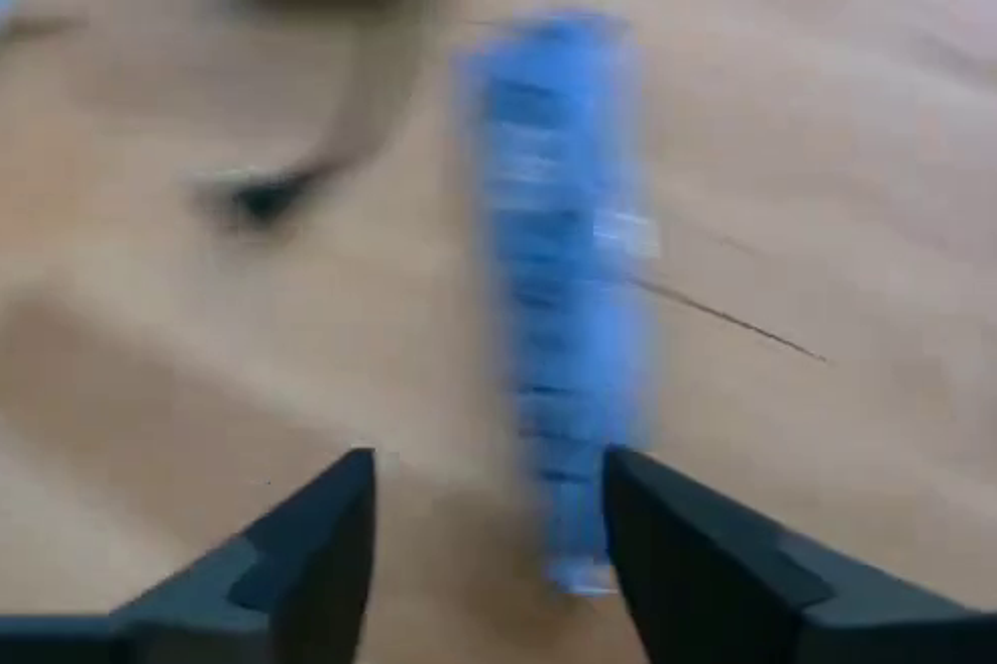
Query: Current distance from fingertips to the blue card pack? A rough figure will do.
Result: ~0.08 meters
